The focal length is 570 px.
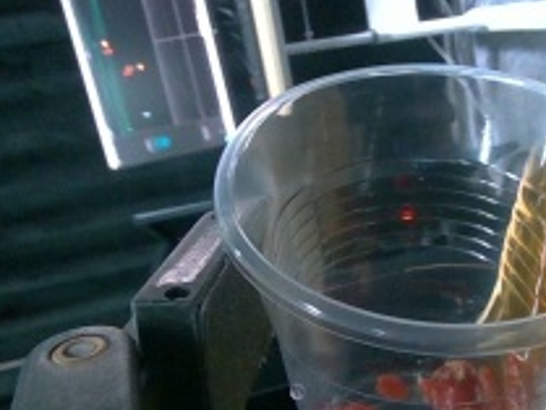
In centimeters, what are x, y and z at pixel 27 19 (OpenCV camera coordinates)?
(-70.4, -54.3, 183.6)

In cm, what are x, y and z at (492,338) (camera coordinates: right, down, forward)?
(2.5, 1.5, 6.2)

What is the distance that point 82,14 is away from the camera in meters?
1.61

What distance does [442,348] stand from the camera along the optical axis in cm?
6.2

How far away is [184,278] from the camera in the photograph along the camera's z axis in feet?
0.26

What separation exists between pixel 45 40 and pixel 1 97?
21.9 cm

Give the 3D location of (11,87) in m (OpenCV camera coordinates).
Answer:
(-0.763, -0.349, 1.870)

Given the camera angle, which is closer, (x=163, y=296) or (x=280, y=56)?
(x=163, y=296)

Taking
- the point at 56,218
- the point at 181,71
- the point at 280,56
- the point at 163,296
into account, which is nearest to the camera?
the point at 163,296

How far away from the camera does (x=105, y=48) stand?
5.333 feet

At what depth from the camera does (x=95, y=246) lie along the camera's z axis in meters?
1.97

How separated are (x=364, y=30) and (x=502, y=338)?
1902 millimetres

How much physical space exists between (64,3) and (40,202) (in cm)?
63.9

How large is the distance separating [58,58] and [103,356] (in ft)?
6.35

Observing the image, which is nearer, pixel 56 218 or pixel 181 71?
pixel 181 71

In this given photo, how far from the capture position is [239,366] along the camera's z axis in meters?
0.09

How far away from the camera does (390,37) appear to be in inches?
66.10

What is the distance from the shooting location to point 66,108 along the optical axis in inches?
74.07

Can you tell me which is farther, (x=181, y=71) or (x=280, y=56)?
(x=181, y=71)

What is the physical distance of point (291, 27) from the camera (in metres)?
1.81

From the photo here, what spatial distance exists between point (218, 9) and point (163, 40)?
174 millimetres

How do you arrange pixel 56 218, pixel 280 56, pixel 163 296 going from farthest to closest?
pixel 56 218
pixel 280 56
pixel 163 296
